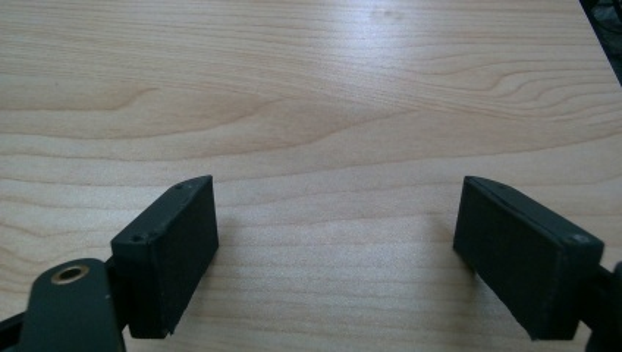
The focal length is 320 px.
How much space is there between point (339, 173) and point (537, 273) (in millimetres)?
68

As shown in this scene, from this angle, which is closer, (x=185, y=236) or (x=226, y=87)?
(x=185, y=236)

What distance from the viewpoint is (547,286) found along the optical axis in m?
0.061

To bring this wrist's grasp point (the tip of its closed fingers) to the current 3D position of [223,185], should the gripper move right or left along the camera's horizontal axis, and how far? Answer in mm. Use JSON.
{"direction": "left", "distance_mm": 40}

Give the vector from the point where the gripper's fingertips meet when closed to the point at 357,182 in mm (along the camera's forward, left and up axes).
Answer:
(5, -8, 4)

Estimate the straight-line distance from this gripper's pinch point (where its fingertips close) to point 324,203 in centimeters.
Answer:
0.5

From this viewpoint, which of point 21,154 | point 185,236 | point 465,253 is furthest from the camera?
point 21,154

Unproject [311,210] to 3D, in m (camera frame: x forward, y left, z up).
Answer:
(0.112, -0.001, -0.012)

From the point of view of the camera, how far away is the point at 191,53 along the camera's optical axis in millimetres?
148

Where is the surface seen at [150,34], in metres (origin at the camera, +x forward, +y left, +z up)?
(0.154, 0.078, 0.069)

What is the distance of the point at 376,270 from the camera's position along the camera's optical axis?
4.01 inches

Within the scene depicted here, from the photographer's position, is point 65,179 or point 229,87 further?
point 229,87

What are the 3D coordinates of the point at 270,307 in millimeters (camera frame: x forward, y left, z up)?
(97, 12, -40)

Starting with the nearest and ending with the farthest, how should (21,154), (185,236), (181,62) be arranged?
(185,236)
(21,154)
(181,62)

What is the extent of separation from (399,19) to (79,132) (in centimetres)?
15.4

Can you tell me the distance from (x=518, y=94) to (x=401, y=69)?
0.168ft

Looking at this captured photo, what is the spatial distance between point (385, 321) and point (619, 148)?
117 mm

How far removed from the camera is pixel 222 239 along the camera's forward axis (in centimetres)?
10.7

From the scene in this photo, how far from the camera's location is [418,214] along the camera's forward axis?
0.365ft

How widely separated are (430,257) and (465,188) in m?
0.030

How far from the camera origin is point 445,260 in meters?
0.104

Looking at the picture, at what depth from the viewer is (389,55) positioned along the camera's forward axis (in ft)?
0.487

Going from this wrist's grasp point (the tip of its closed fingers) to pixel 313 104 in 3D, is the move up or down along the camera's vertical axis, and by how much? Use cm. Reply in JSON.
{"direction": "up", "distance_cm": 3.6}

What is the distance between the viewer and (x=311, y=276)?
101mm

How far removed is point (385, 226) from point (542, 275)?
5.1cm

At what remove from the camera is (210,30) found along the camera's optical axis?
0.512 feet

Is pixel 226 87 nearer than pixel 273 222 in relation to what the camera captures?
No
